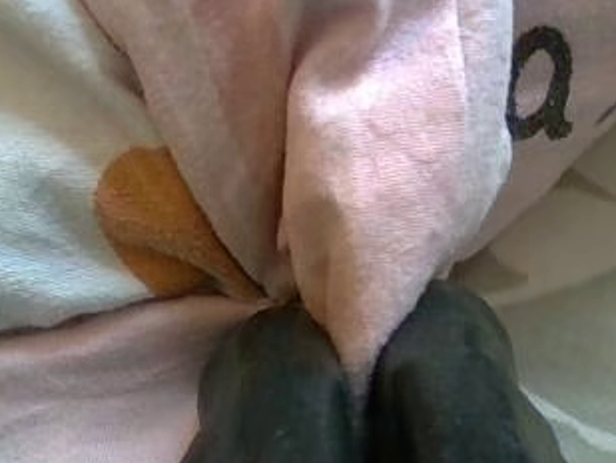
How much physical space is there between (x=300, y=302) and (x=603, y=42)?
54 millimetres

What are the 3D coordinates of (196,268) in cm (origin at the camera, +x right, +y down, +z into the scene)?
(-1.3, 0.4, 8.9)

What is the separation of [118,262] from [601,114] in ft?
0.23

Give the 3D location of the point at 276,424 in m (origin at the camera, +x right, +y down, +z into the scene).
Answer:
(-0.003, 0.016, 0.064)

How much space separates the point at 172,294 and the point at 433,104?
1.40 inches

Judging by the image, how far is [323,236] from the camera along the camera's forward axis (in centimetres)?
7.5

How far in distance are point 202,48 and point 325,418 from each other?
0.119 ft

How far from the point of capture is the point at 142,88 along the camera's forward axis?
8.0 centimetres

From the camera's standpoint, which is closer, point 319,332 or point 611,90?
point 319,332

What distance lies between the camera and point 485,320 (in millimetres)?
78

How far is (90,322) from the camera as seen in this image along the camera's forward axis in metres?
0.09

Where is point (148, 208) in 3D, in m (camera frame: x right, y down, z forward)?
(-0.017, -0.002, 0.084)

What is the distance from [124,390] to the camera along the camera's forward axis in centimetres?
9.3

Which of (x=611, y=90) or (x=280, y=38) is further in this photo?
(x=611, y=90)

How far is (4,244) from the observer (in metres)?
0.08

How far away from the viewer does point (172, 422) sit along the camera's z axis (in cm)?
9.6

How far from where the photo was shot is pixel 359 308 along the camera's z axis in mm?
76

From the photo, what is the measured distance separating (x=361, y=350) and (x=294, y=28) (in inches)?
1.20

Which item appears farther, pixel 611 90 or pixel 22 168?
pixel 611 90

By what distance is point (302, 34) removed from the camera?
7.4 centimetres

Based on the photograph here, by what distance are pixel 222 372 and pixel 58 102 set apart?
32 mm
